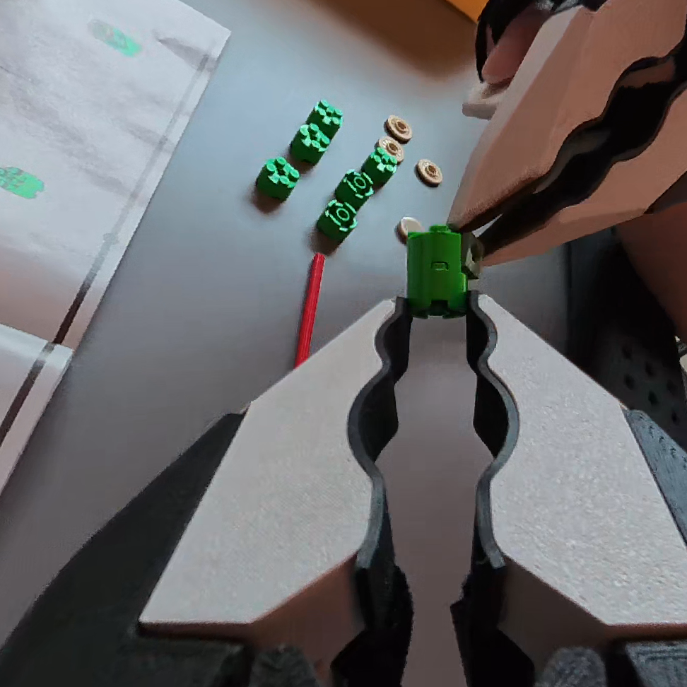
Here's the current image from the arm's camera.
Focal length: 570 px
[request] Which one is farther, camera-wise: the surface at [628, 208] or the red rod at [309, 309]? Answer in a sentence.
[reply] Of the surface at [628, 208] and the red rod at [309, 309], the one farther from the camera is the red rod at [309, 309].
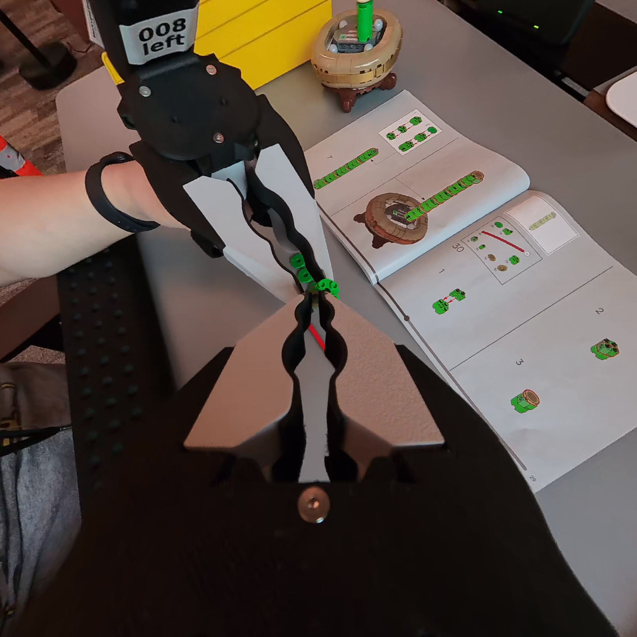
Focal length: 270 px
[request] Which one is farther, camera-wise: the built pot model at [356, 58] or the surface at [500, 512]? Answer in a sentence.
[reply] Of the built pot model at [356, 58] and the surface at [500, 512], the one farther from the camera is the built pot model at [356, 58].
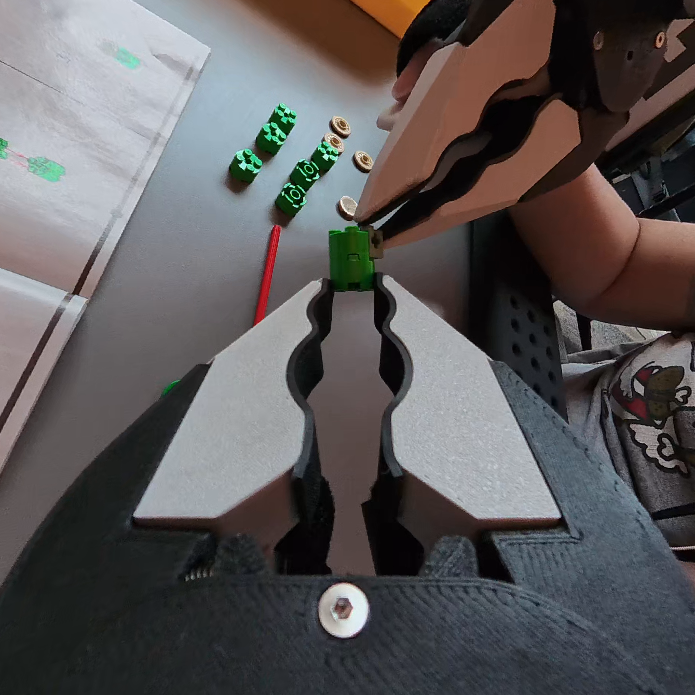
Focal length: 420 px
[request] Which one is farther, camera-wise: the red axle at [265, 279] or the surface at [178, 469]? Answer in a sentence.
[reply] Of the red axle at [265, 279] and the surface at [178, 469], the one farther from the camera is the red axle at [265, 279].
